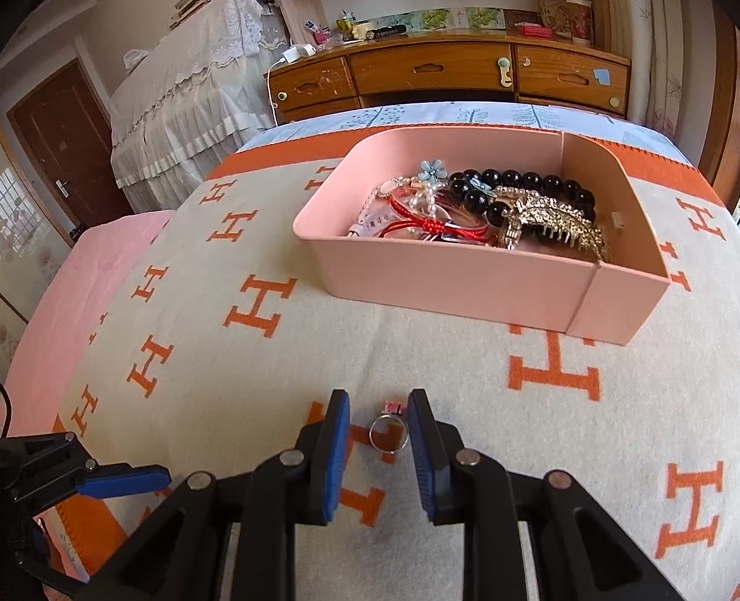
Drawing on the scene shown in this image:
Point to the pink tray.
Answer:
[456, 283]

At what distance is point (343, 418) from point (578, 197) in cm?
18.7

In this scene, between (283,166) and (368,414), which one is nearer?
(368,414)

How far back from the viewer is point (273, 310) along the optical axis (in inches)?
7.26

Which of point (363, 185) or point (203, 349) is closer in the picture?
point (203, 349)

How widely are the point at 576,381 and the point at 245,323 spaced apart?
0.617 feet

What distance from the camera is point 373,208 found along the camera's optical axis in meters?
0.212

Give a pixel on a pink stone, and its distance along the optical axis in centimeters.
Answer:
[388,432], 12.3 centimeters

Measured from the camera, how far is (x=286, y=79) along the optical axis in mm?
858

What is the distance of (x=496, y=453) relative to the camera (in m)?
0.105

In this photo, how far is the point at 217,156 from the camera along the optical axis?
3.742ft

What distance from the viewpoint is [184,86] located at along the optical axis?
3.102 feet

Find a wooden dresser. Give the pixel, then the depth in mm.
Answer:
(426,72), 717 mm

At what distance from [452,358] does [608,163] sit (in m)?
0.158

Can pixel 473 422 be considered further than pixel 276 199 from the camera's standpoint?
No

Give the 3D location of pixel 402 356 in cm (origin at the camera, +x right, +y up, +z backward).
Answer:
(1.5, -2.7, -14.4)

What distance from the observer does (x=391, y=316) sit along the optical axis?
6.29 inches

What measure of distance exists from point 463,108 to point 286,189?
0.822 feet

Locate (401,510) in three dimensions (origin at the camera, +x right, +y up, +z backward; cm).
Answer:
(1.2, -8.3, -10.1)

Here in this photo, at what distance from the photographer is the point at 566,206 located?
0.473 feet
